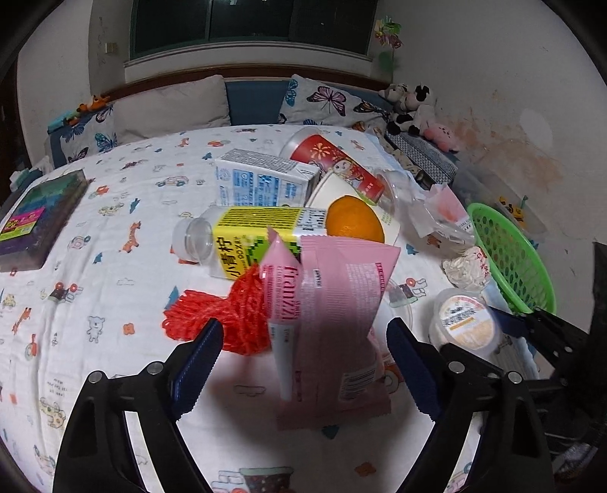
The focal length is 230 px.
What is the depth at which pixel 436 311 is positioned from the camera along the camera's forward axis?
16.8cm

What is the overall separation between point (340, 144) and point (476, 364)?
0.486 m

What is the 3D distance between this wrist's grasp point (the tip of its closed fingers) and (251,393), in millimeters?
71

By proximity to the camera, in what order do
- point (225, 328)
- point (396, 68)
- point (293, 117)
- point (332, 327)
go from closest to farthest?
point (332, 327) < point (225, 328) < point (293, 117) < point (396, 68)

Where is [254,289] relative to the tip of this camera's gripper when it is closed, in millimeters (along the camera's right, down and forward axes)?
(-28, -16, 4)

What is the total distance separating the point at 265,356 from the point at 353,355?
78mm

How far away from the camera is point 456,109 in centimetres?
88.1

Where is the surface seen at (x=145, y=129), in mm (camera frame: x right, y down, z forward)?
(-729, -597, 781)

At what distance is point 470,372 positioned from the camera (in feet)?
0.198

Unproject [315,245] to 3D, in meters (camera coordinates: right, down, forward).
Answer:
(0.006, -0.007, 0.123)

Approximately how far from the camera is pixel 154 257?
0.207 metres

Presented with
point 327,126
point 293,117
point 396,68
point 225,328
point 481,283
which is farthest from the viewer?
point 396,68

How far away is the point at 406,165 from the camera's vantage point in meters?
1.011

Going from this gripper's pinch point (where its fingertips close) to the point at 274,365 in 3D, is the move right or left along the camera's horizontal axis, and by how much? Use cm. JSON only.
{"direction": "left", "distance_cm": 2.1}

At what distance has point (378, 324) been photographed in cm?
19.0

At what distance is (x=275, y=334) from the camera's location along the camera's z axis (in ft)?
0.395

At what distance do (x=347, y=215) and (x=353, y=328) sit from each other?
7.0 cm

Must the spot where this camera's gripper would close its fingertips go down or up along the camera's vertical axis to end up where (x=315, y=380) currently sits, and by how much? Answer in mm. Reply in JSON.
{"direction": "down", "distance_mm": 32}

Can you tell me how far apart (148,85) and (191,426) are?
65.52 inches

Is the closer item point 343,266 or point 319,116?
point 343,266

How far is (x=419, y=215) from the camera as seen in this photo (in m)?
0.203

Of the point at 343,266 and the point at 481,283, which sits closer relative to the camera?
the point at 343,266

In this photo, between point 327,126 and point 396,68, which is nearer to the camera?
point 327,126

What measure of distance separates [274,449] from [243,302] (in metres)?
0.104

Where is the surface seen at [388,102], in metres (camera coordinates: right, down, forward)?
(0.527, -0.963, 1.136)

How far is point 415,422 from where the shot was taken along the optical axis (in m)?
0.133

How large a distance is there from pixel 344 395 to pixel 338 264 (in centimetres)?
8.0
